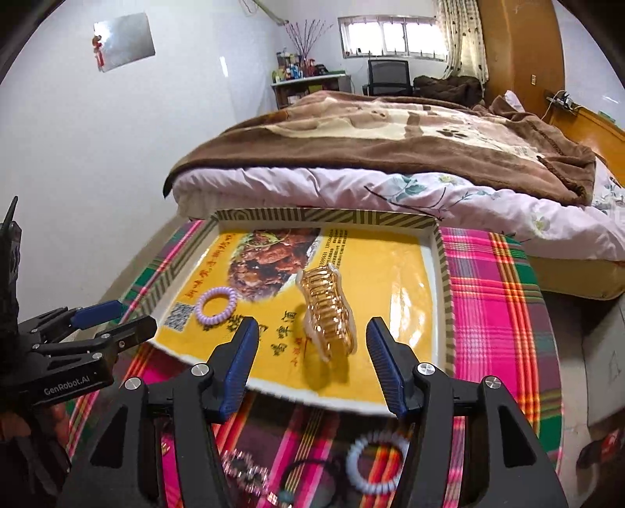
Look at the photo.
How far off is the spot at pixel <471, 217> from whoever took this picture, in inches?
It's 17.3 in away.
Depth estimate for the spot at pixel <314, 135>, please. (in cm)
78.5 cm.
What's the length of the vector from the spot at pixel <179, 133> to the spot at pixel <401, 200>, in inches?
~58.6 in
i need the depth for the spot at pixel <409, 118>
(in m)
Around 0.910 m.
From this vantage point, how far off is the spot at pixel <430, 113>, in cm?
The camera is 106.0 cm from the spot at pixel <430, 113>.
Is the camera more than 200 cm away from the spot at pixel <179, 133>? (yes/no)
No
